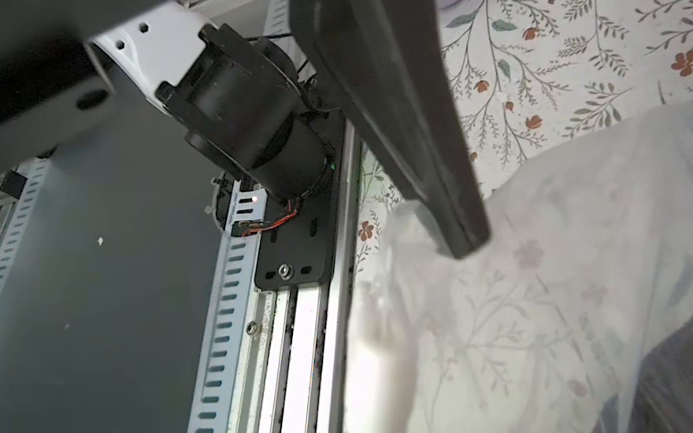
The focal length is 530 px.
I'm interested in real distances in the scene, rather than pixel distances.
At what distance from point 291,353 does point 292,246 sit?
0.08 meters

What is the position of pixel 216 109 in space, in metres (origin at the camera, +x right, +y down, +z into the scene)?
(-0.083, -0.065, 0.340)

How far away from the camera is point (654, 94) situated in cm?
35.6

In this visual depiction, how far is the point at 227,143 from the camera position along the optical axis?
0.35 meters

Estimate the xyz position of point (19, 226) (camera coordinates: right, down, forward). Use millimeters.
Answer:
(-418, 10, 687)

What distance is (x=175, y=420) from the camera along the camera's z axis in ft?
1.46

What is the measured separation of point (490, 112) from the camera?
41.5 cm

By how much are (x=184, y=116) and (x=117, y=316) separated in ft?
0.88

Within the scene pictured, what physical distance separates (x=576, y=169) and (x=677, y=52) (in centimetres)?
10.5

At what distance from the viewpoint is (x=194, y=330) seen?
47.3 cm

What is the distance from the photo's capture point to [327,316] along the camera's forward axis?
41.1cm

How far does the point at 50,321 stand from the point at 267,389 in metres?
0.30

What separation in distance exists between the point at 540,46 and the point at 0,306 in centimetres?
64.3

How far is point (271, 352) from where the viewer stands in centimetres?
42.4

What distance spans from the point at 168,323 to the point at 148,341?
2.6cm

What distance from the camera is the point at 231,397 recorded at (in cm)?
42.5

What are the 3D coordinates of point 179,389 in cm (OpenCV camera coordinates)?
(-14.0, 13.4, 45.5)

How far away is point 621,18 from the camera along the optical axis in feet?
1.29
